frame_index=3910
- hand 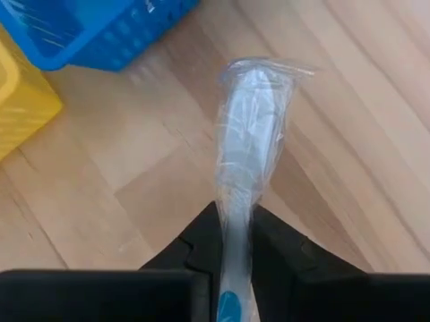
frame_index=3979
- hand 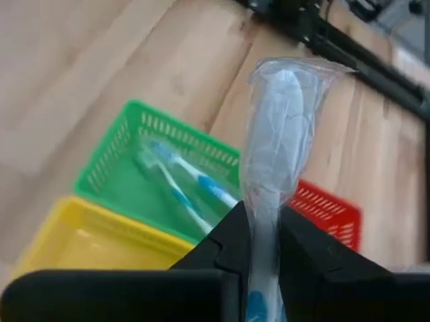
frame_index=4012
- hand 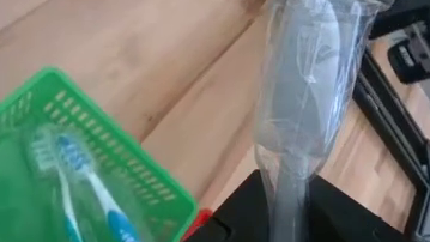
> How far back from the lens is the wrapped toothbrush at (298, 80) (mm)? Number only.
97
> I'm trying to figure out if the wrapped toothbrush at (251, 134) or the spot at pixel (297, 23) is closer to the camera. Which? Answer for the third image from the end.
wrapped toothbrush at (251, 134)
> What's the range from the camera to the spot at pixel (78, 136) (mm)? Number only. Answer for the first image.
163
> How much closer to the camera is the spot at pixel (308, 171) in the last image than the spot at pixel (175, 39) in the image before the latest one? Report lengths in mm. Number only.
337
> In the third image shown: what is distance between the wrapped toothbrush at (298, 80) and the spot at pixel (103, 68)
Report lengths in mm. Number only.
280
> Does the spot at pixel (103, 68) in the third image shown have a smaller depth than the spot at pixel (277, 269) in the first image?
No.
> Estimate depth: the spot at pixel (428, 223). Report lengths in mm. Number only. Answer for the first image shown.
156
